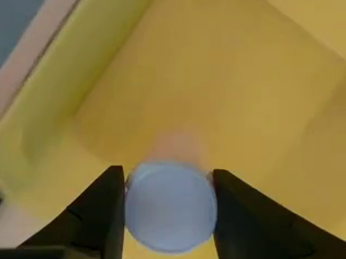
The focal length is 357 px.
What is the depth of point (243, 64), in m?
0.17
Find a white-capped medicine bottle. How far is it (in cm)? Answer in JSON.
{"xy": [169, 207], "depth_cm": 9.3}
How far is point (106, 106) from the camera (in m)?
0.17
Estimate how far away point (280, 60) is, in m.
0.17
